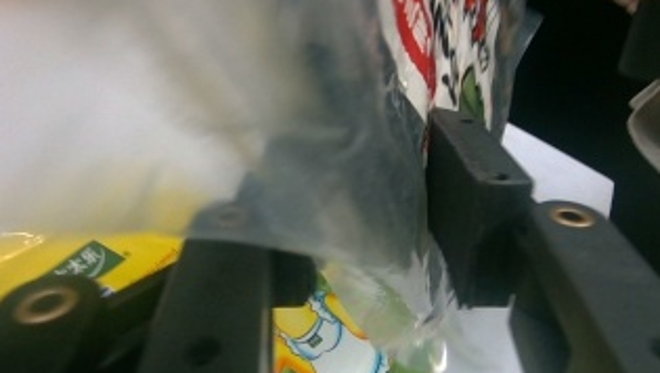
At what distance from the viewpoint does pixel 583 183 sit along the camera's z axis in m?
0.415

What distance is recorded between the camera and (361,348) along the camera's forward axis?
0.204 m

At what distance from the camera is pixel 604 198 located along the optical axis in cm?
40.5

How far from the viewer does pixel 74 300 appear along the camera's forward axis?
64 mm

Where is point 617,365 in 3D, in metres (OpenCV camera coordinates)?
(0.031, 0.020, 0.049)

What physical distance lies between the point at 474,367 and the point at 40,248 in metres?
0.217

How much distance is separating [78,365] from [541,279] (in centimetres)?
6.5

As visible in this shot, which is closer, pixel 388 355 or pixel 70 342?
pixel 70 342

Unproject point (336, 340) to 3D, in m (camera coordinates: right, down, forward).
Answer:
(0.003, 0.068, 0.204)

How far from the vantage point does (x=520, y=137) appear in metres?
0.453

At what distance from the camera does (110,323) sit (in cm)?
6.7

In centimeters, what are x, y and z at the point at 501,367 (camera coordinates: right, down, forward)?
(9.1, 9.6, 24.1)

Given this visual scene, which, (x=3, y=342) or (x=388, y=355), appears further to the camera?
(x=388, y=355)

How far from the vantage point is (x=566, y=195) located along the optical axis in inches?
15.36

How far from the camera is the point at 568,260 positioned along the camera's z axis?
0.211 feet

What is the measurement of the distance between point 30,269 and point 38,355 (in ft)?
0.549

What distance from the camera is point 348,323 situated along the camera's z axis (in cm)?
21.4

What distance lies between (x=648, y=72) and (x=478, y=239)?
204 millimetres

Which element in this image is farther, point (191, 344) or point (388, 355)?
point (388, 355)

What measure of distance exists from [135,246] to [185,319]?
0.176 meters
